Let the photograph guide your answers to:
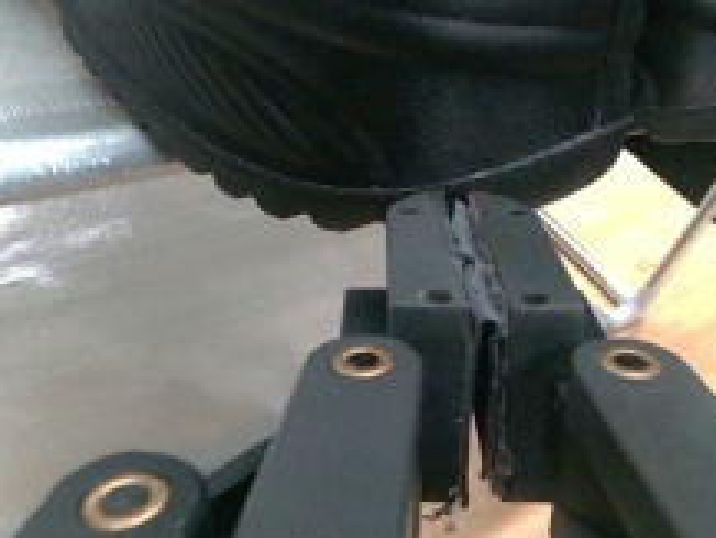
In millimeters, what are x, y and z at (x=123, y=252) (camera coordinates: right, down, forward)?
(-118, -8, 373)

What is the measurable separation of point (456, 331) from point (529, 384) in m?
0.011

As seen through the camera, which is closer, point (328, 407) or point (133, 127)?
point (328, 407)

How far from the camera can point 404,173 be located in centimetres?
13.7

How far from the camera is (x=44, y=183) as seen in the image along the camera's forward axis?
5.00 inches

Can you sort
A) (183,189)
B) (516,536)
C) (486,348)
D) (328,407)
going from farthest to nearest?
(183,189) > (516,536) > (486,348) > (328,407)

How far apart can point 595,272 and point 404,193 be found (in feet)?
1.146

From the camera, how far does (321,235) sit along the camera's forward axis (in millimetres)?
419

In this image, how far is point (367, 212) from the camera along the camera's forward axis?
0.142 meters

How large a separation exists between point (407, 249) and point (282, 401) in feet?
0.817

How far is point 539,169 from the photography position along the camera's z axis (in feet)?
0.468

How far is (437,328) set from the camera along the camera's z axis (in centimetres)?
8.2

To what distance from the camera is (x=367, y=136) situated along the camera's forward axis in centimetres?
13.4

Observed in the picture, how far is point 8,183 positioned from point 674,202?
52.8 centimetres

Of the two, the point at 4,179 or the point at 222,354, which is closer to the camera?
the point at 4,179

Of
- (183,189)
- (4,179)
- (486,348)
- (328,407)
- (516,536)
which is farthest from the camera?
(183,189)

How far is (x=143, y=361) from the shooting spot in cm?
33.2

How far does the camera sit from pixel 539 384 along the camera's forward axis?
0.084 metres

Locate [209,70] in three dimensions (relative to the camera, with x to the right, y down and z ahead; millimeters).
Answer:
(-27, -36, 131)

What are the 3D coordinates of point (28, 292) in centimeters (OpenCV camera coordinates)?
(-15.2, 1.1, 34.3)

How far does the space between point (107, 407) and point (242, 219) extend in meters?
0.139

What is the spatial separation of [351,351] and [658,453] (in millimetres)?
32

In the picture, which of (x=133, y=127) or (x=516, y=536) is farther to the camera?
(x=516, y=536)
